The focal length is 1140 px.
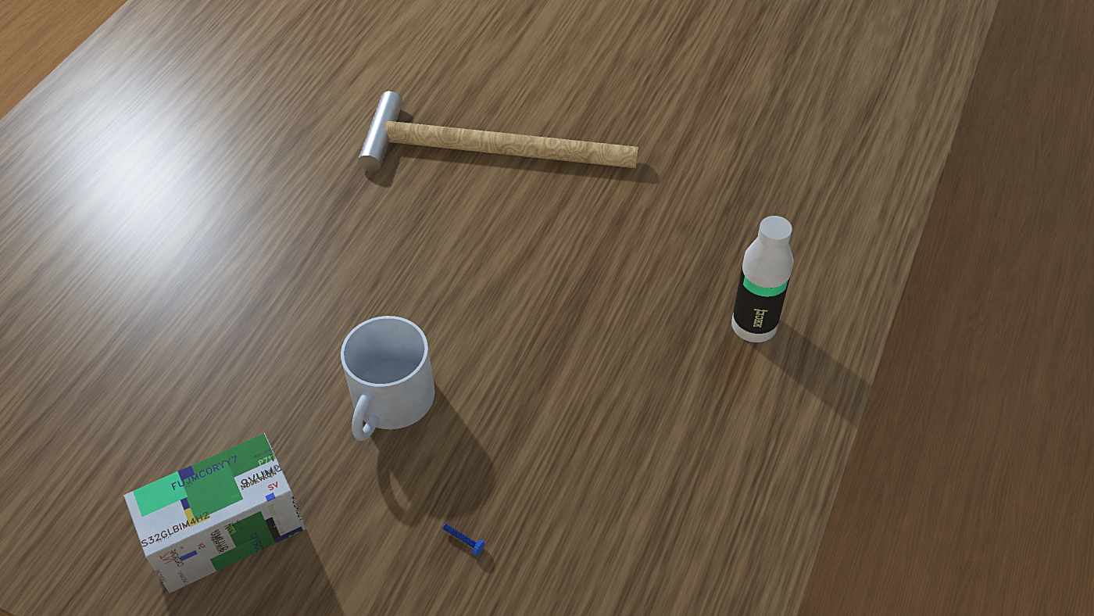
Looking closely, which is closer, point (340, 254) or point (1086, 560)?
point (340, 254)

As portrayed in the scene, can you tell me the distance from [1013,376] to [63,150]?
1601mm

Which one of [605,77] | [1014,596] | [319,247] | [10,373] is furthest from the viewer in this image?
[1014,596]

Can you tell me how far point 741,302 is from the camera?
1.139m

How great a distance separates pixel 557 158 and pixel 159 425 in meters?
0.530

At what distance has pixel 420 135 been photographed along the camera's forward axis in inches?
52.53

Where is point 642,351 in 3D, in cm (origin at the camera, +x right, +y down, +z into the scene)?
(9.8, 4.4, 116.7)

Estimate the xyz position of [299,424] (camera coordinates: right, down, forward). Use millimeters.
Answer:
(-243, 115, 1117)

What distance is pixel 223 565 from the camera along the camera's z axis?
1022 mm

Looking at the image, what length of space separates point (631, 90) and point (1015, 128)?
1.361 m

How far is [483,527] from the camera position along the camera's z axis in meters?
1.048

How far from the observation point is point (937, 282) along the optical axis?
2.174 m

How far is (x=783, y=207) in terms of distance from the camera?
1.287 meters

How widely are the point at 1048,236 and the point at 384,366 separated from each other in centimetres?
159.8

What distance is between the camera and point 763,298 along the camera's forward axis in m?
1.115

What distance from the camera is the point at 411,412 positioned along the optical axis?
110.1cm

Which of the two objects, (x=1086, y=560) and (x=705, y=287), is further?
(x=1086, y=560)
